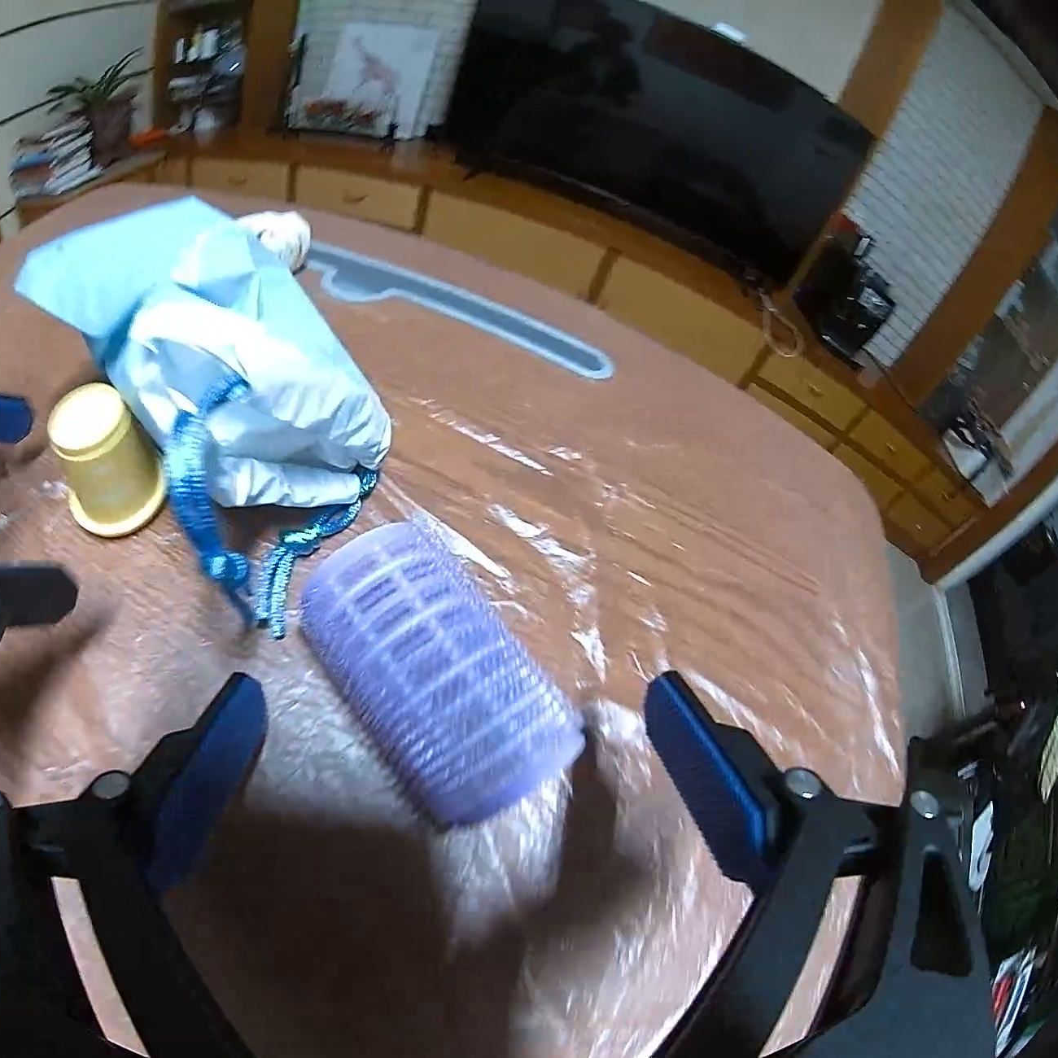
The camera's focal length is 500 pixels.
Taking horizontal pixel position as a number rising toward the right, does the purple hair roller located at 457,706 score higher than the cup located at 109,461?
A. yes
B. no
A. yes

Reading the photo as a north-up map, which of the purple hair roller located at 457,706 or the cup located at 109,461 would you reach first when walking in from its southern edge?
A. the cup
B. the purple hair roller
B. the purple hair roller

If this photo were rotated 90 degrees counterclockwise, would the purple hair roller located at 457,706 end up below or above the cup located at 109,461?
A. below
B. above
B. above

